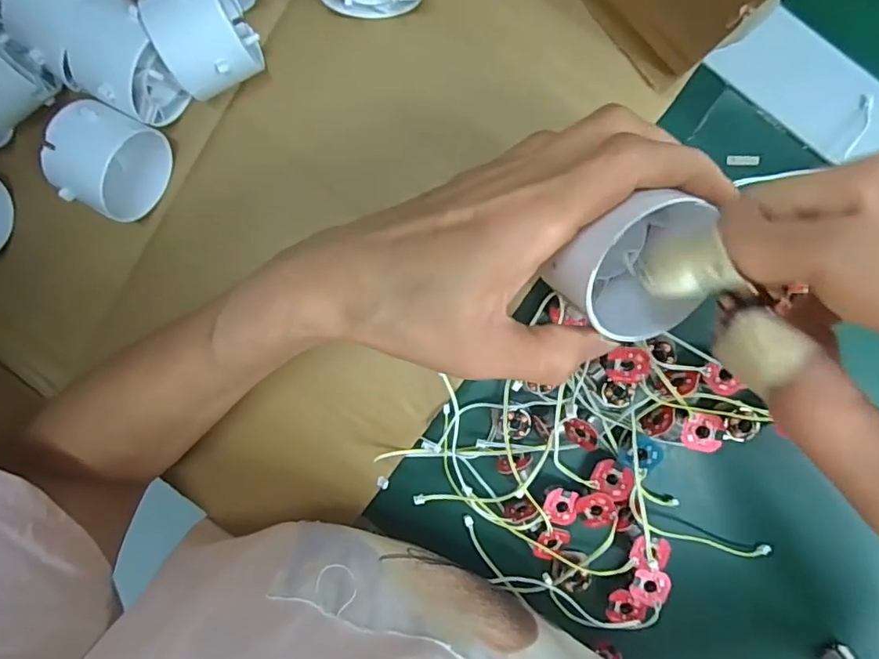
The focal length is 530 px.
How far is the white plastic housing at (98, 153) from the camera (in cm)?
26.3
